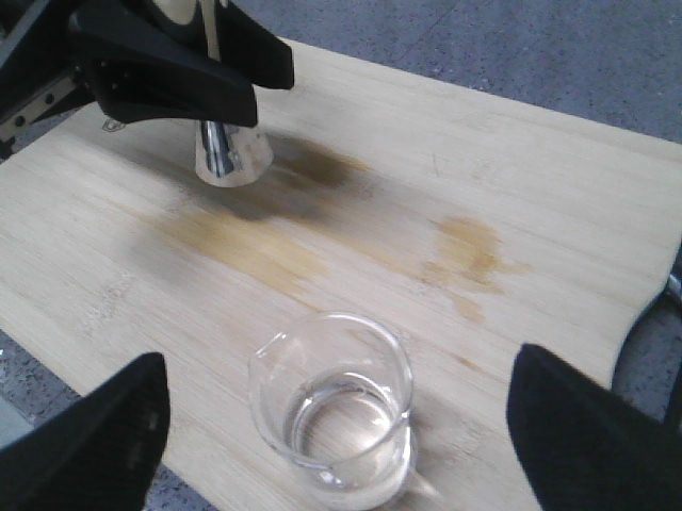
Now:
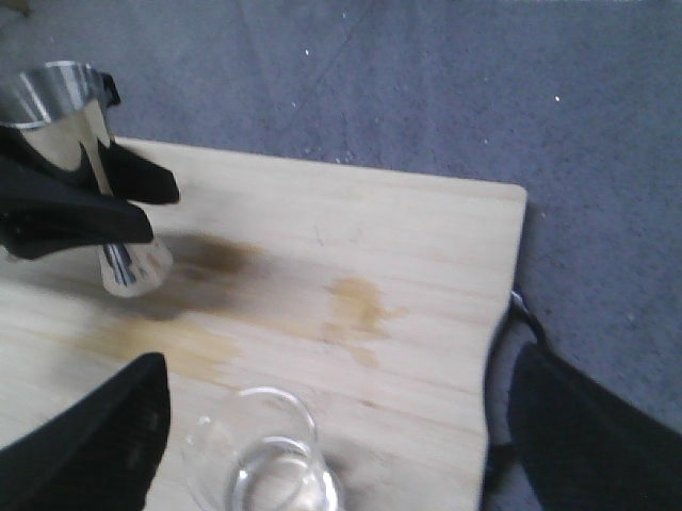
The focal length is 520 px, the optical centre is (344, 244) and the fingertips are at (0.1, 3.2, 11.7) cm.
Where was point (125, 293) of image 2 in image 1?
[215, 182]
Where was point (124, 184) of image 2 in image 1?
[235, 53]
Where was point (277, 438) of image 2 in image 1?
[354, 373]
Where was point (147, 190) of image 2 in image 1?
[260, 66]
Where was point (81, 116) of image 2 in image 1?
out of view
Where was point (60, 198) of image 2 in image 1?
[162, 53]
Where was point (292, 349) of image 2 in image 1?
[384, 282]
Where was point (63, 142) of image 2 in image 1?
out of view
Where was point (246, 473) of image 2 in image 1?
[311, 401]
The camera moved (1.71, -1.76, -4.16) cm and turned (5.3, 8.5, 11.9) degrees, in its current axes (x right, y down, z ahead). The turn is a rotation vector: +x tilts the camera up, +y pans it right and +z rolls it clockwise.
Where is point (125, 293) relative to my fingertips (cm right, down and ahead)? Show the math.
Same point in image 1: (215, 182)
Lens distortion: small
Without the rotation = (215, 182) rotated by (-5.3, -8.5, -11.9) degrees = (125, 266)
Parallax in y = 266 − 293 = -27 px
Pixels from centre = 266 − 244 = 22 px
Depth = (focal length × move down − pixels from centre × move ahead) ÷ parallax = (520 × (-1.76) − 22 × (-4.16)) ÷ (-27) = (-915.2 − (-91.52)) ÷ (-27) = -823.68 ÷ (-27) = 30.5 cm
Right of the camera = (x − centre x) × depth ÷ focal length = (125 − 344) × 30.5 ÷ 520 = -12.8 cm
Down from the camera = (y − centre y) × depth ÷ focal length = (293 − 244) × 30.5 ÷ 520 = 2.9 cm
From the fingertips = (right, down, depth) − fingertips = (-12.8, 2.9, 30.5) − (0.1, 3.2, 11.7) = (-12.9, -0.3, 18.8) cm
If I closed now, would that point be between the fingertips? no
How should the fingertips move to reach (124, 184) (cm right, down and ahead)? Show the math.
Same point in image 1: (235, 53)
Lens distortion: small
Without the rotation = (235, 53) rotated by (-5.3, -8.5, -11.9) degrees = (122, 133)
Parallax in y = 133 − 184 = -51 px
Pixels from centre = 133 − 244 = -111 px
Depth = (focal length × move down − pixels from centre × move ahead) ÷ parallax = (520 × (-1.76) − (-111) × (-4.16)) ÷ (-51) = (-915.2 − 461.76) ÷ (-51) = -1376.96 ÷ (-51) = 27.0 cm
Right of the camera = (x − centre x) × depth ÷ focal length = (124 − 344) × 27.0 ÷ 520 = -11.4 cm
Down from the camera = (y − centre y) × depth ÷ focal length = (184 − 244) × 27.0 ÷ 520 = -3.1 cm
From the fingertips = (right, down, depth) − fingertips = (-11.4, -3.1, 27.0) − (0.1, 3.2, 11.7) = (-11.5, -6.3, 15.3) cm
If I closed now, would that point be between the fingertips? no
